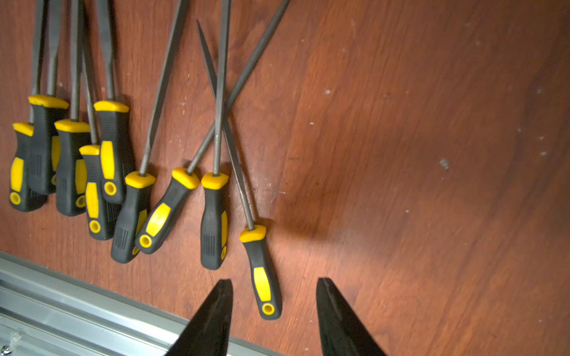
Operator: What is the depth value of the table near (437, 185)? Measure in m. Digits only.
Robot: 0.122
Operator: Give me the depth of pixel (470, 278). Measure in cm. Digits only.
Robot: 13.2
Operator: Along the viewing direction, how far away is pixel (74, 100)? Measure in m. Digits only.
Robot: 0.126
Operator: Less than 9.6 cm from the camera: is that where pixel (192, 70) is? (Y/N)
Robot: N
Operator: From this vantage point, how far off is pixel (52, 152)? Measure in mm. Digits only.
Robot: 130
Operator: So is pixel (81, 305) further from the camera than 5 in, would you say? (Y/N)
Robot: Y
